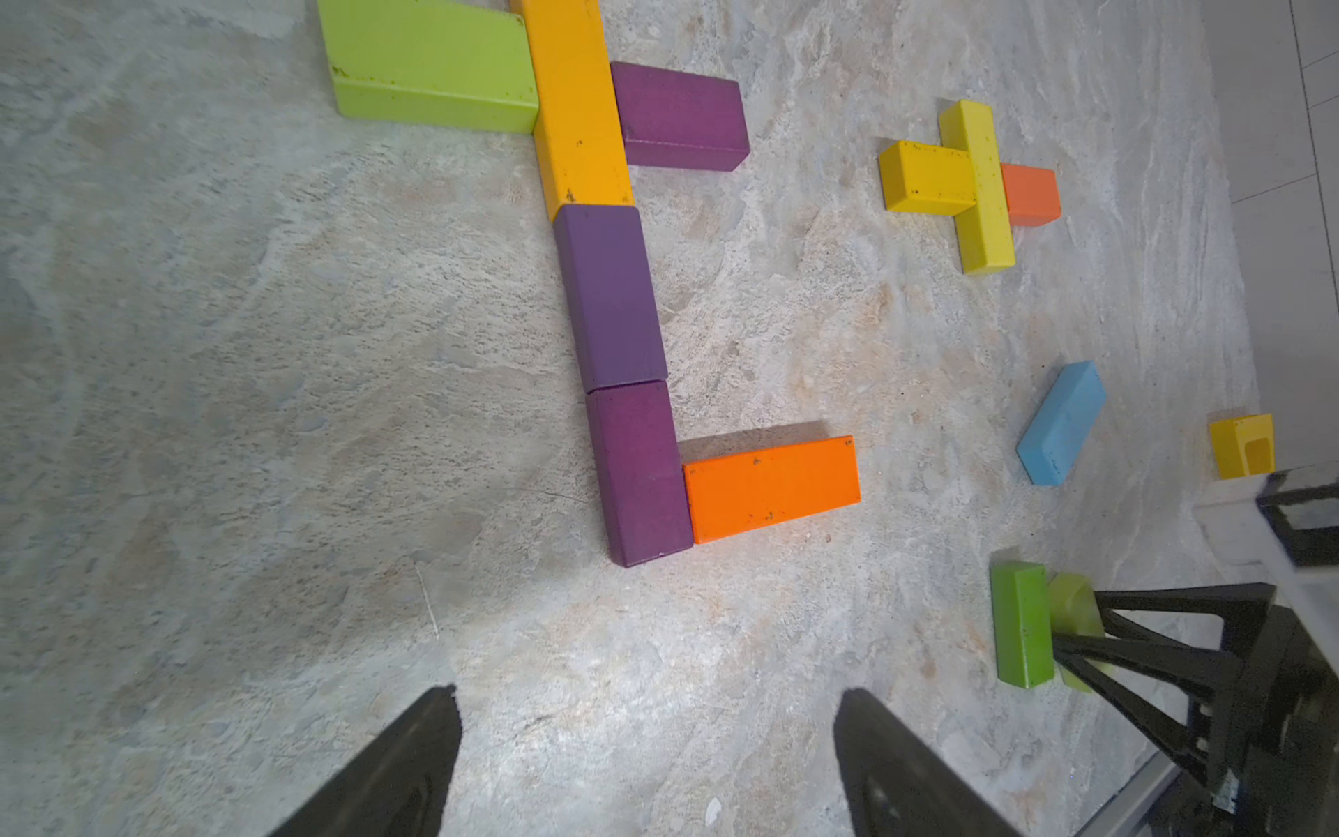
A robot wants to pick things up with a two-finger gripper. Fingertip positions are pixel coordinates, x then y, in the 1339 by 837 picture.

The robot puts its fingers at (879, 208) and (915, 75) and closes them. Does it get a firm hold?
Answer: No

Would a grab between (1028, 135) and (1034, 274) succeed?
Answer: No

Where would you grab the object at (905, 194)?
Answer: [[934, 82], [939, 242]]

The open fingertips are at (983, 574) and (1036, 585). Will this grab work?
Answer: Yes

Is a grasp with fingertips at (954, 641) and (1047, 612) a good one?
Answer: No

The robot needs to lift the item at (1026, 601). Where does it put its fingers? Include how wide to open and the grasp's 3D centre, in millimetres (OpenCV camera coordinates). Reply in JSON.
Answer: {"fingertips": [[1001, 545], [1019, 696]], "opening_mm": 79, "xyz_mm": [202, 95, 262]}

